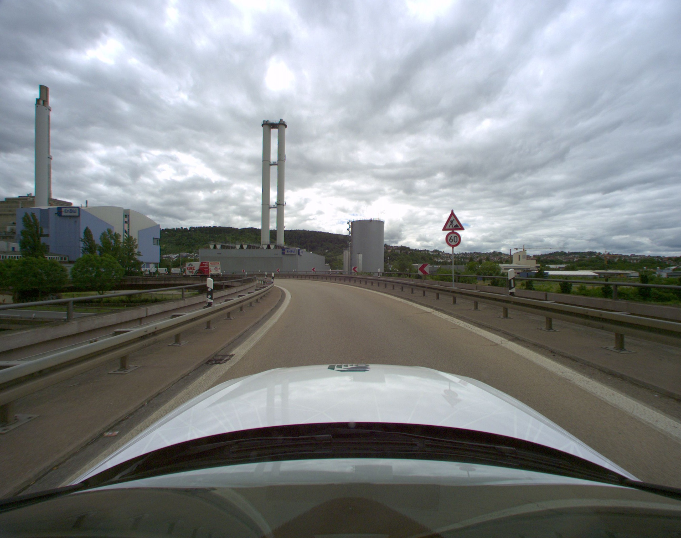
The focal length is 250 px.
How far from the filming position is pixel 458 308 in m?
8.30

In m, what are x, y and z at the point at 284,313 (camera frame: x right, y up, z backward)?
(-2.21, -1.63, -9.27)

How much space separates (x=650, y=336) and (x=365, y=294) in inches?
455

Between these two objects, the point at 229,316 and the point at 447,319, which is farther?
the point at 229,316

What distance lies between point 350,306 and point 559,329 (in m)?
6.51

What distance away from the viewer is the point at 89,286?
4651 cm

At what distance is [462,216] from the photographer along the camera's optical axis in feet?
28.9

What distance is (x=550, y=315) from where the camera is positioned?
504 centimetres

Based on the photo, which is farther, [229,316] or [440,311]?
[440,311]

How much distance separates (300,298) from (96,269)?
176 feet

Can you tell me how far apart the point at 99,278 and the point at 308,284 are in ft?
160

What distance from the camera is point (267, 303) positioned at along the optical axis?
1147 centimetres

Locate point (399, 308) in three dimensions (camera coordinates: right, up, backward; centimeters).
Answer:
(200, -148, -938)

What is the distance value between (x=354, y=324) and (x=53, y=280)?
2719 inches

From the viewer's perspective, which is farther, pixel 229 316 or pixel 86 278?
pixel 86 278

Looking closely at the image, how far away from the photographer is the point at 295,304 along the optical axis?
11.7 meters

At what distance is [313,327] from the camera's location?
22.6 ft

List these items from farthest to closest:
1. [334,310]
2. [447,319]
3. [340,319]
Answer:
1. [334,310]
2. [340,319]
3. [447,319]

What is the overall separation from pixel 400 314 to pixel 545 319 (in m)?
3.69

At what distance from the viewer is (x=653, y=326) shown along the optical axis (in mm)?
3434

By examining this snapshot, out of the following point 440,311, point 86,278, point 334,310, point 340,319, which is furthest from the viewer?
point 86,278

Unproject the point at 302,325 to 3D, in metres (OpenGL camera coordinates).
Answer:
(-1.18, -1.58, -7.01)

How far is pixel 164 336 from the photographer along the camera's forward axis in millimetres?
4110
